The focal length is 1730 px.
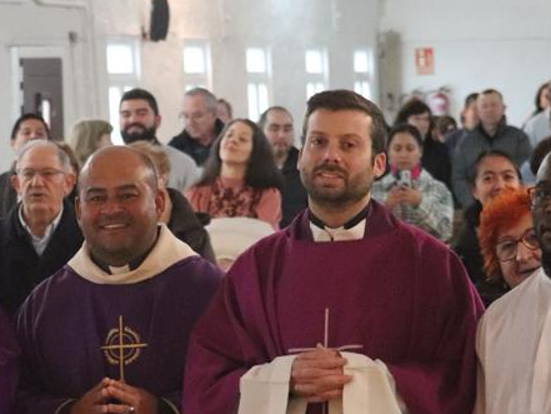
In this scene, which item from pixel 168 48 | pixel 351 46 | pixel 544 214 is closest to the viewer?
pixel 544 214

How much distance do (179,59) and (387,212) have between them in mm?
11812

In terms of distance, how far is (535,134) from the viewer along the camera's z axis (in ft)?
52.1

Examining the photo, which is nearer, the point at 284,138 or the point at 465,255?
the point at 465,255

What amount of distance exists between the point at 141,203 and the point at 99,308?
307mm

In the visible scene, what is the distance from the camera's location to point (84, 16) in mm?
13939

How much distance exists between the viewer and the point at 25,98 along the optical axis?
13.1 meters

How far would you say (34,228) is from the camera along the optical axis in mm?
5966

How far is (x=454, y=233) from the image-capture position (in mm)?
8763

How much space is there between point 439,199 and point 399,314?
4824 millimetres

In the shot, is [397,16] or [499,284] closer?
[499,284]

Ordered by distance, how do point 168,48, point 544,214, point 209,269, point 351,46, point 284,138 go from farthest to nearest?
1. point 351,46
2. point 168,48
3. point 284,138
4. point 209,269
5. point 544,214

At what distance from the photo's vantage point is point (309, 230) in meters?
4.45

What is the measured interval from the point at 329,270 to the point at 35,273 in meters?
1.79

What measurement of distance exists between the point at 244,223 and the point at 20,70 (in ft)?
19.8

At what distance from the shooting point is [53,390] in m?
4.57

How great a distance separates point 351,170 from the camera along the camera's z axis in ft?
14.2

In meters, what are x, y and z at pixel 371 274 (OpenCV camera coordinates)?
(0.24, 0.17, 4.33)

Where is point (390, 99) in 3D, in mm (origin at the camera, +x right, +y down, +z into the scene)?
(1537, -1440, 23338)

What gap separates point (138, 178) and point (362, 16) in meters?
18.4

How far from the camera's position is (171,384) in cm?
457

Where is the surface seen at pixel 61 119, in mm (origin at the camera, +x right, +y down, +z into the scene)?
(-1710, -702, 13763)

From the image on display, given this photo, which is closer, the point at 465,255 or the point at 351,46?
the point at 465,255
